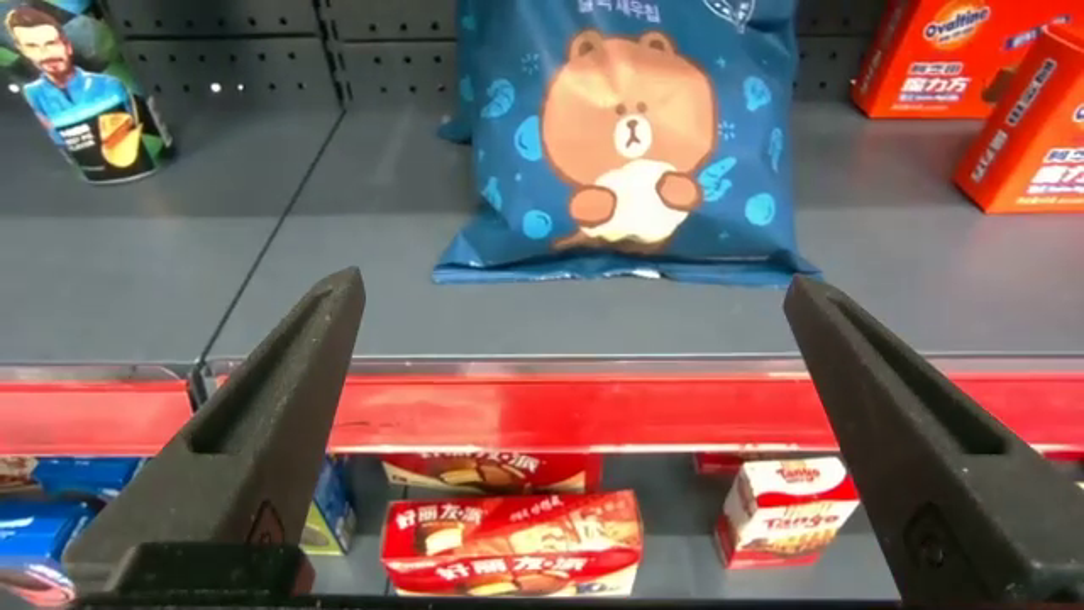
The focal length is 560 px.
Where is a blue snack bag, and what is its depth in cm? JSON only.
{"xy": [630, 104], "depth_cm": 25.4}
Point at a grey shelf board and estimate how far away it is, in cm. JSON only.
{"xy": [961, 273], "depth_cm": 31.9}
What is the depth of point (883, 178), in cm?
39.2
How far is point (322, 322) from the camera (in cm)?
10.0
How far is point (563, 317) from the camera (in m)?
0.290
